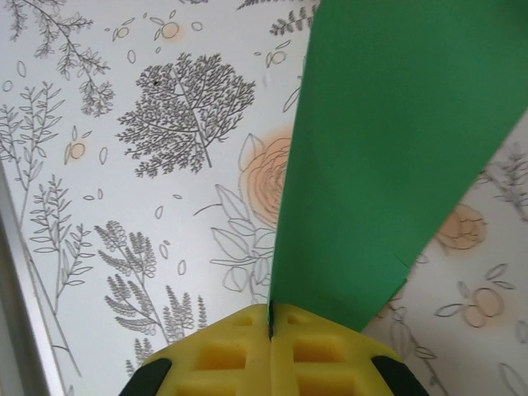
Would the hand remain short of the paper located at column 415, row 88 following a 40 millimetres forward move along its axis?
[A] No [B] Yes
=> [B]
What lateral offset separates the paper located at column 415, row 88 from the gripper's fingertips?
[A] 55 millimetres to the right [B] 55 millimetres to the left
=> [A]
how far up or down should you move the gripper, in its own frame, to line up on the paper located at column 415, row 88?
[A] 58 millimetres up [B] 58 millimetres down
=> [A]
